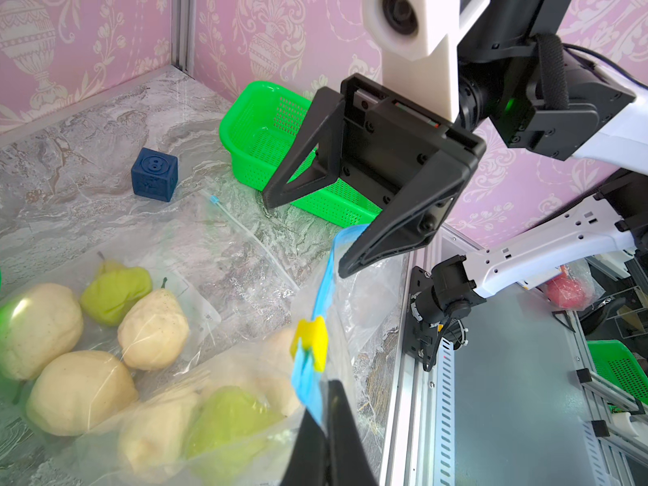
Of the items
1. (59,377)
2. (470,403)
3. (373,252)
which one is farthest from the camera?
(470,403)

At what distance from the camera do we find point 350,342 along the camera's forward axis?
0.478 metres

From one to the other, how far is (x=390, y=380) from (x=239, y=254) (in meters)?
0.334

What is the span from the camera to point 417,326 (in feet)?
1.770

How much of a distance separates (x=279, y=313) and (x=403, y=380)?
0.248 m

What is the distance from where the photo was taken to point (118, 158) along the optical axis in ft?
1.581

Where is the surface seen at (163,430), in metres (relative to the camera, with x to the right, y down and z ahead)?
(-0.140, 0.154, 0.243)

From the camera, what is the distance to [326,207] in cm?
55.4

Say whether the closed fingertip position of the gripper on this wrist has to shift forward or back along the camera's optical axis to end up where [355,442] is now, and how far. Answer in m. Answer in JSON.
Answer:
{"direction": "back", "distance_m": 0.028}

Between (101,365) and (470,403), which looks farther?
(470,403)

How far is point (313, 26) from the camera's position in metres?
0.582

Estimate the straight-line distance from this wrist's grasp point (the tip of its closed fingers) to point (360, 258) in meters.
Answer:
0.069

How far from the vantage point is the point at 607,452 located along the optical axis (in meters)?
0.584

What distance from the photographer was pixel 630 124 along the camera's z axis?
216 millimetres

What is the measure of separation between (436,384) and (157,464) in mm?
445

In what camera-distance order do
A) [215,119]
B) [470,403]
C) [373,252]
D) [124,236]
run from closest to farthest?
[373,252] → [124,236] → [470,403] → [215,119]

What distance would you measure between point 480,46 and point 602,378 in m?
0.875

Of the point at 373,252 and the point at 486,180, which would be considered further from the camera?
the point at 486,180

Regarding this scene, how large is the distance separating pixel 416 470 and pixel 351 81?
19.63 inches

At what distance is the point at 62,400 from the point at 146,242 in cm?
22.0

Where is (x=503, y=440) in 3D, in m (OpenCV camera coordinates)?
(0.329, 0.339, 0.498)

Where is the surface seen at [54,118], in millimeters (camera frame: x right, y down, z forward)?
(-462, -201, 471)

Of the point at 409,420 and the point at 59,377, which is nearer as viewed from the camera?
the point at 59,377

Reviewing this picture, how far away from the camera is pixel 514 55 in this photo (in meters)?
0.178

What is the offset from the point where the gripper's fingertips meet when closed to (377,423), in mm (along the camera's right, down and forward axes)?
(82, 214, 331)

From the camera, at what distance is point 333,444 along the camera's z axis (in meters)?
0.068

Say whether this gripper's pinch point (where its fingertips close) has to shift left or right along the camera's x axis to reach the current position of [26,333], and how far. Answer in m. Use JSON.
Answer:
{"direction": "left", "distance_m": 0.291}
